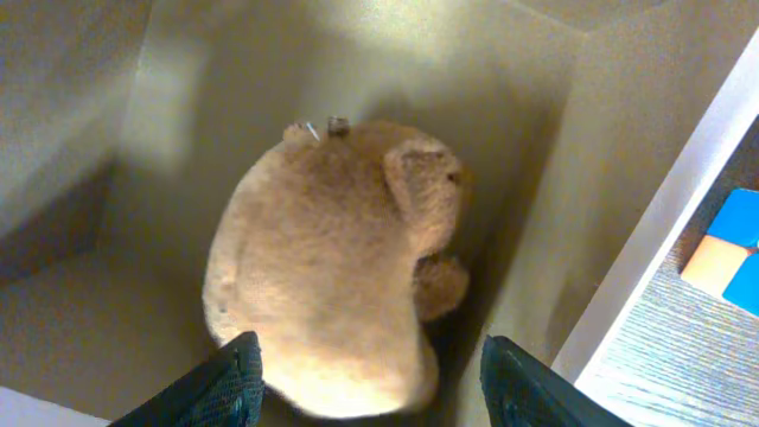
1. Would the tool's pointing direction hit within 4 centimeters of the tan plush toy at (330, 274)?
yep
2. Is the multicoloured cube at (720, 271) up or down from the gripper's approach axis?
down
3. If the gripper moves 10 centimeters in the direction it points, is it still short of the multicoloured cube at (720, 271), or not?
nope
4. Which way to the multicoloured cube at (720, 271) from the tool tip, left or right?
right
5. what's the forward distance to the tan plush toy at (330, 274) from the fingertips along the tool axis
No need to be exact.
4 centimeters
